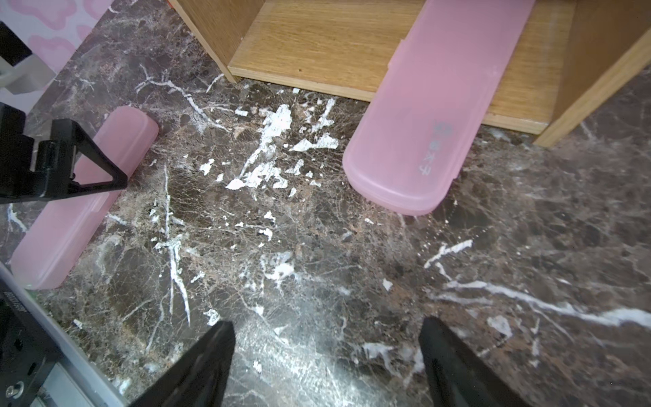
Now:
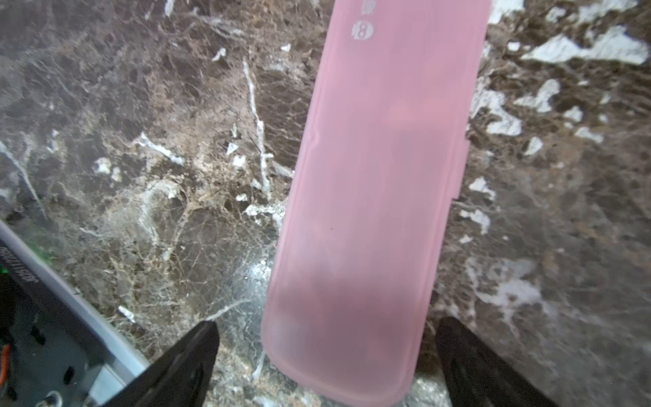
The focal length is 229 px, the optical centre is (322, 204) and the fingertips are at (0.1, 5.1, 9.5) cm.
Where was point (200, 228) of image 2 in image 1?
[129, 260]
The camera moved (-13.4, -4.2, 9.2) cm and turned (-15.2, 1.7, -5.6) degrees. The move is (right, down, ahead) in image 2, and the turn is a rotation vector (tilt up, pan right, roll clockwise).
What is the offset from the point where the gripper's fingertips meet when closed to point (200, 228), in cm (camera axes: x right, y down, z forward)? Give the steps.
Match in image 1: (129, 260)
Lens distortion: small
Without the rotation = (129, 260) rotated by (15.2, -1.7, 5.6) degrees = (119, 179)
Shift in x = 119 − 200 = -81 px
Pixels from centre = 119 − 322 = -203 px
Depth = (focal length × move right − pixels from centre × move ahead) / shift = (229 × (-13.4) − (-203) × 9.2) / (-81) = (-3068.6 − (-1867.6)) / (-81) = -1201 / (-81) = 14.8 cm
Right of the camera ≈ -7.9 cm
Down from the camera ≈ 1.4 cm
From the fingertips = (right, down, depth) − fingertips = (-7.9, 1.4, 14.8) − (0.1, 5.1, 9.5) = (-8.0, -3.7, 5.3) cm
Between the fingers? no
